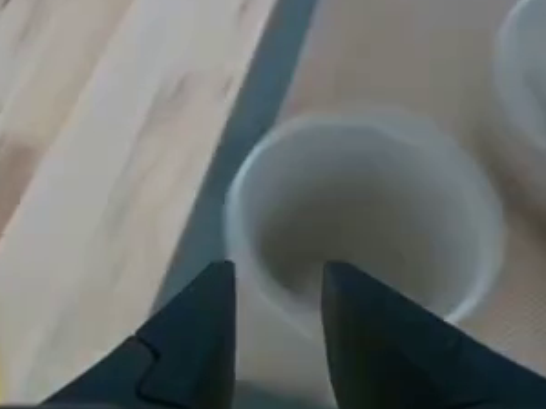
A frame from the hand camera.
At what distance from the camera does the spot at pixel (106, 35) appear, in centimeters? About 36.6 cm
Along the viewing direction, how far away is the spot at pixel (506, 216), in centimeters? About 32.4 cm
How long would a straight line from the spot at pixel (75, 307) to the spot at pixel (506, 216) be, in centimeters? About 22.6 cm
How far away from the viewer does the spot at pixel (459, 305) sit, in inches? About 7.1 in
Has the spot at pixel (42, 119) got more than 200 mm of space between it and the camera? Yes
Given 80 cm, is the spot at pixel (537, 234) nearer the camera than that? Yes
